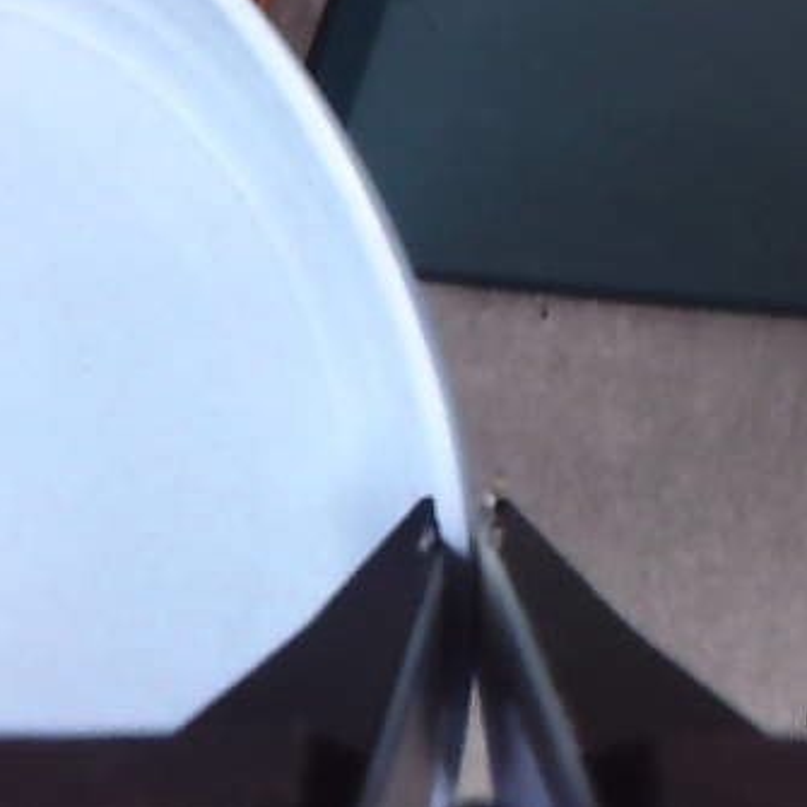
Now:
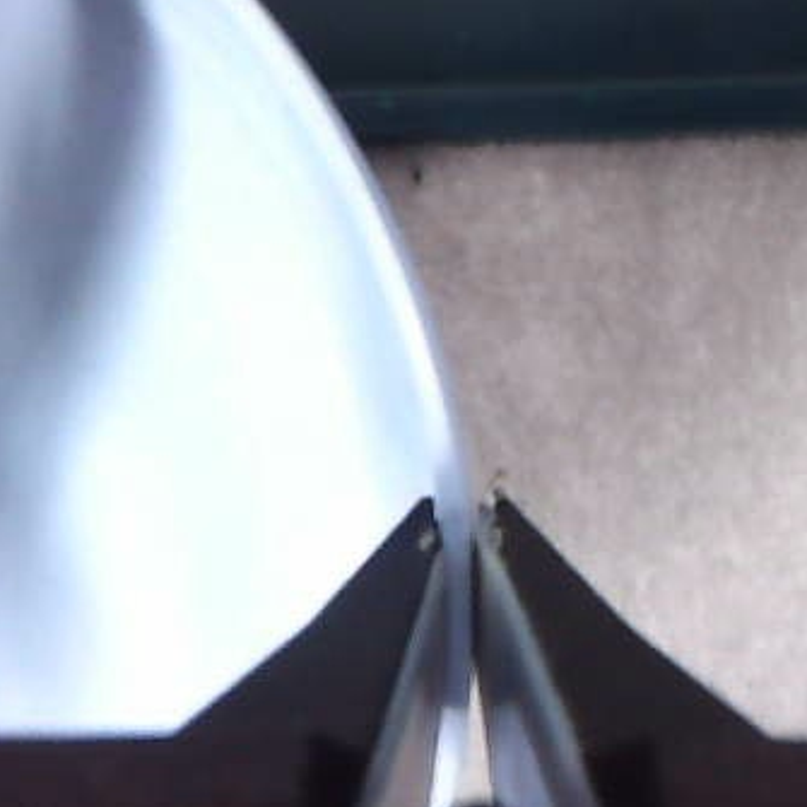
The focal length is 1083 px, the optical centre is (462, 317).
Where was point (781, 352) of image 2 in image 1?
[763, 438]
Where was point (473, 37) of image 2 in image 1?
[595, 238]
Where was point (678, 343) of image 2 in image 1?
[699, 427]
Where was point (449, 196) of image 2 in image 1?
[563, 326]
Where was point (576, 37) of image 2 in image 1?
[658, 246]
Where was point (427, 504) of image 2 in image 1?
on the gripper
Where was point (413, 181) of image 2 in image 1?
[541, 315]
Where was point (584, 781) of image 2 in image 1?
on the gripper
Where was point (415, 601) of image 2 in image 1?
on the gripper
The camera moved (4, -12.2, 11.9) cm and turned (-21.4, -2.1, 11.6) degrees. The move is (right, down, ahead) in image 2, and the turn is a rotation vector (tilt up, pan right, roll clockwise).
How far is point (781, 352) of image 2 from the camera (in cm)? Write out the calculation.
Match in image 1: (763, 438)
Lens distortion: small
Without the rotation = (763, 438) rotated by (21.4, 2.1, -11.6) degrees = (796, -44)
Shift in y = -44 - 352 = -396 px
Pixels from centre = -44 - 317 = -361 px
Depth = (focal length × move down - pixels from centre × move ahead) / shift = (1083 × (-12.2) - (-361) × 11.9) / (-396) = (-13212.6 - (-4295.9)) / (-396) = -8916.7 / (-396) = 22.5 cm
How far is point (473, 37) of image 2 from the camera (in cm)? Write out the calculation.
Match in image 1: (595, 238)
Lens distortion: small
Without the rotation = (595, 238) rotated by (21.4, 2.1, -11.6) degrees = (587, -234)
Shift in y = -234 - 37 = -271 px
Pixels from centre = -234 - 317 = -551 px
Depth = (focal length × move down - pixels from centre × move ahead) / shift = (1083 × (-12.2) - (-551) × 11.9) / (-271) = (-13212.6 - (-6556.9)) / (-271) = -6655.7 / (-271) = 24.6 cm
